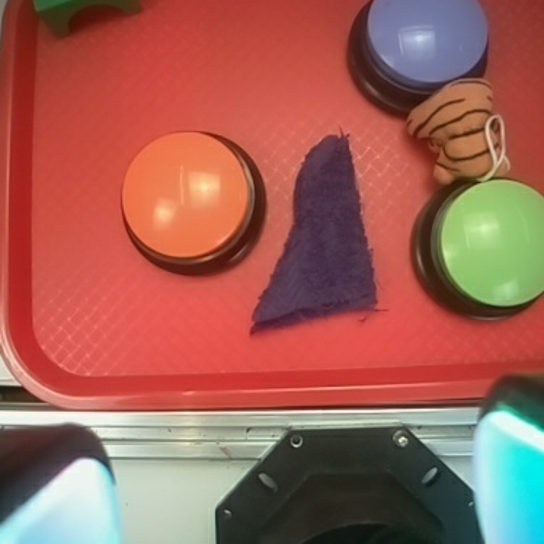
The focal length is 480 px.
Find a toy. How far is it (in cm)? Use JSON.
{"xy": [458, 125], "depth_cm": 26.0}
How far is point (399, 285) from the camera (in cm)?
29.6
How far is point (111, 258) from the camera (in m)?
0.299
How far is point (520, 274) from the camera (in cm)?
26.0
